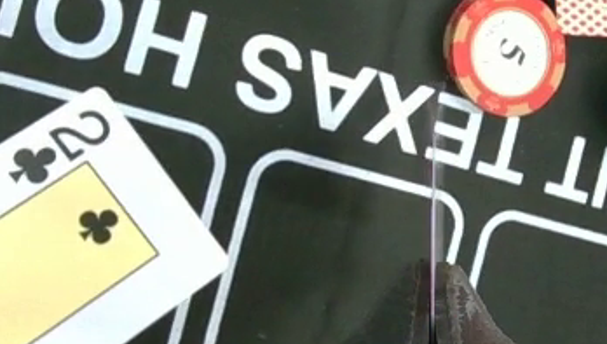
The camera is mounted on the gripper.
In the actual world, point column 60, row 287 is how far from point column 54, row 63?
approximately 2.4in
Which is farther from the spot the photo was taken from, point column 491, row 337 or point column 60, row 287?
point column 60, row 287
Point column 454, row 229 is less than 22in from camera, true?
yes
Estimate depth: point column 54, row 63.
approximately 8.6in
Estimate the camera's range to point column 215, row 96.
approximately 8.9in
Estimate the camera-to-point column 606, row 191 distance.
approximately 10.0in
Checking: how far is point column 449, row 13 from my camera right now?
approximately 9.4in
